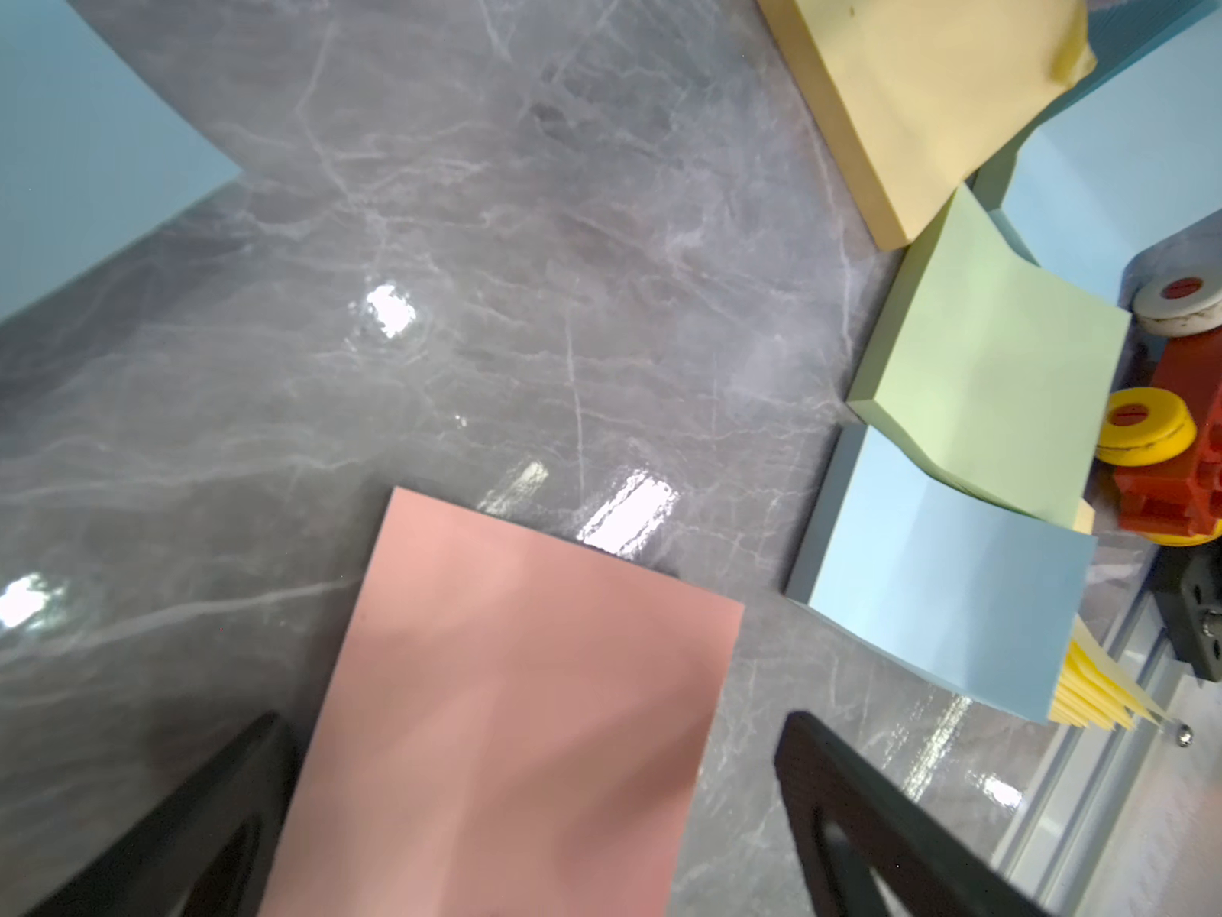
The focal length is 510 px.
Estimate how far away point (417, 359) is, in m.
0.11
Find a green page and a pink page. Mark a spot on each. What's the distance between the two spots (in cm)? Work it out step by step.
Green page: at (990, 361), depth ≈ 16.3 cm
Pink page: at (496, 788), depth ≈ 9.6 cm
Offset across the image ≈ 17.5 cm
Depth offset = 16.3 − 9.6 = 6.7 cm
Total distance = √(offset across the image² + depth offset²) = √(17.5² + 6.7²) = 18.7 cm
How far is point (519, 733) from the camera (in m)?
0.10
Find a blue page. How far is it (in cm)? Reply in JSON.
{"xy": [954, 581], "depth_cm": 15.3}
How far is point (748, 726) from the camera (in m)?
0.14
